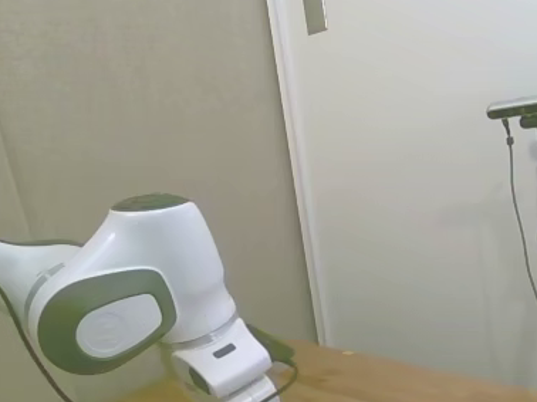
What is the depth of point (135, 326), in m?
0.464
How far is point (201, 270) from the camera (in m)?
0.508
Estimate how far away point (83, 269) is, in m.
0.456
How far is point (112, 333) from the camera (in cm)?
45.5
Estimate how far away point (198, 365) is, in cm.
51.3
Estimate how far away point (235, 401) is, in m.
0.507
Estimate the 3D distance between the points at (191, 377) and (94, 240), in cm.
15.3
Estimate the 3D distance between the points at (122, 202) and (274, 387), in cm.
21.8
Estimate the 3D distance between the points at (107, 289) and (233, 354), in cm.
13.0
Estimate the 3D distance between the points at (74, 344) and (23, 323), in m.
0.082
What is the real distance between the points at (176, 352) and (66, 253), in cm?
13.7
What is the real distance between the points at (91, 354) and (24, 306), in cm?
8.4
